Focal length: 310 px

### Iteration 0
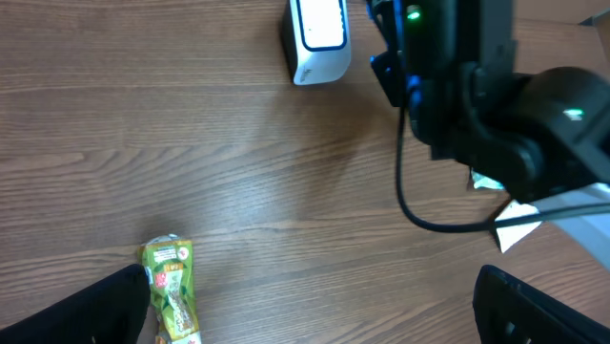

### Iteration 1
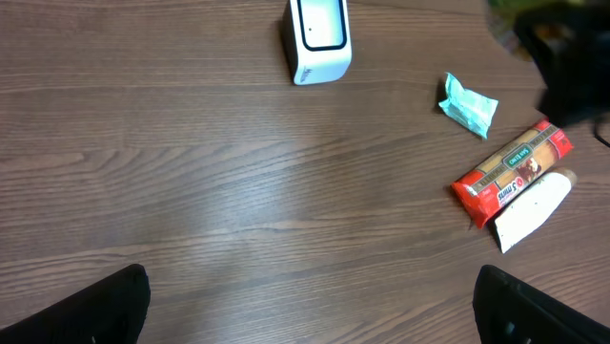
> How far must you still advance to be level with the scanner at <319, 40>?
41.8 centimetres.
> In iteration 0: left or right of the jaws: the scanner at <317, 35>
Right.
